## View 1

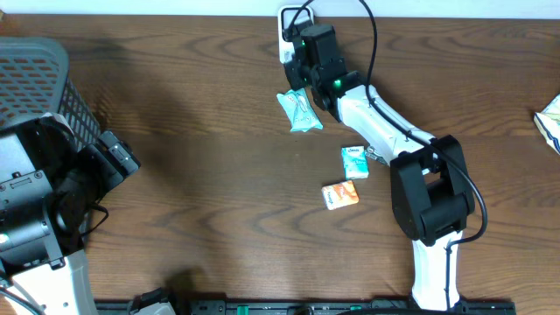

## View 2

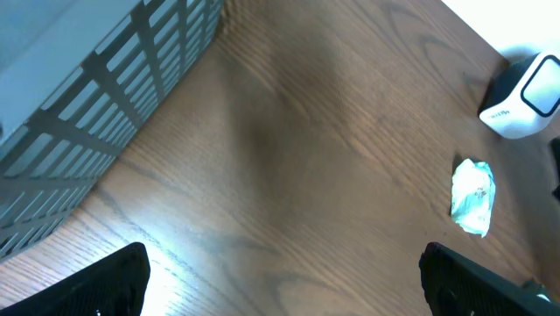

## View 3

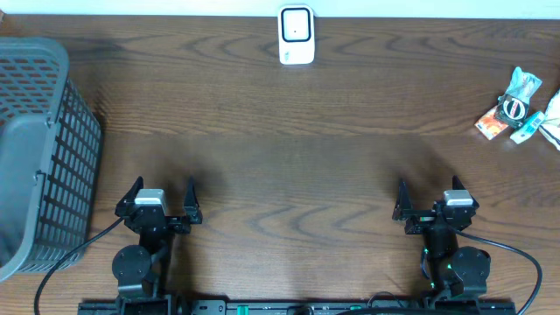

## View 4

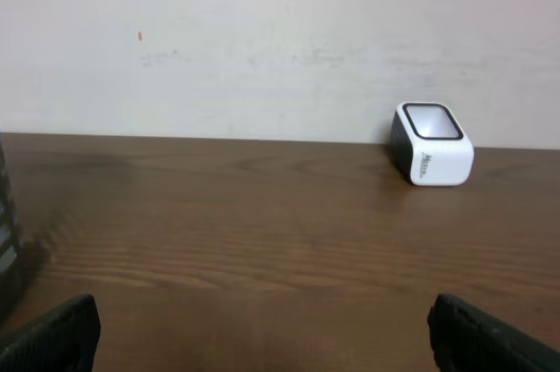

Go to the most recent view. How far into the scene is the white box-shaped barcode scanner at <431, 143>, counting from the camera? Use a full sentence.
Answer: The distance from the camera to the white box-shaped barcode scanner at <431, 143> comes out to 463 mm.
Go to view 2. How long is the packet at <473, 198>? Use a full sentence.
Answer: The real-world length of the packet at <473, 198> comes to approximately 118 mm.
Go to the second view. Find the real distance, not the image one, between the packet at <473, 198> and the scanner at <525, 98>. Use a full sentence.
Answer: The real-world distance between the packet at <473, 198> and the scanner at <525, 98> is approximately 177 mm.
